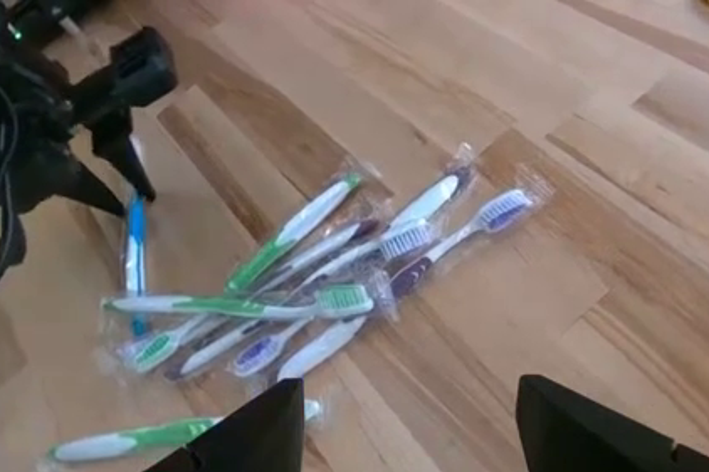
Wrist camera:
Straight-line range from the fingertips to the toothbrush at <326, 202>: 26 centimetres.
